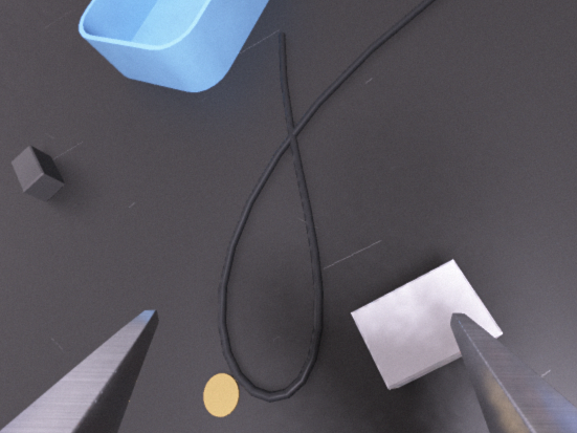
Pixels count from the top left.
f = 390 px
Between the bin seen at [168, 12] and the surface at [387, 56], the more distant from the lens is the bin seen at [168, 12].
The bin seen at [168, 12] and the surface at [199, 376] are 14 inches apart.
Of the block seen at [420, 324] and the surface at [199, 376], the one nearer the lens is the block seen at [420, 324].
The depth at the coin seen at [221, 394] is 10 inches.
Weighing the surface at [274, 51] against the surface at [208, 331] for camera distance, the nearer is the surface at [208, 331].
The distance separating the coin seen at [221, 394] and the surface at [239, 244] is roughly 4 inches.
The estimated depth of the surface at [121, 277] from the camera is 12 inches.
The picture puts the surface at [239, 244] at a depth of 11 inches.
